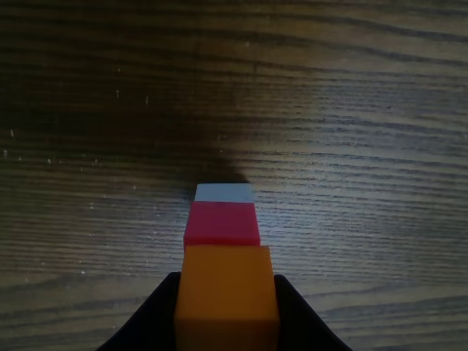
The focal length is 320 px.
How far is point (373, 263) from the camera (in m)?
0.171
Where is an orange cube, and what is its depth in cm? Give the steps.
Location: (225, 308)
Opposite edges: (177, 298), (275, 298)
Apparent size = 275 - 177 = 98 px
True size ≈ 2.5 cm
Depth = focal length * true size / apparent size = 320 * 2.5 / 98 = 8.2 cm
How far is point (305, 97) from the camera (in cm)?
14.0
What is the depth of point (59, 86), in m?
0.138
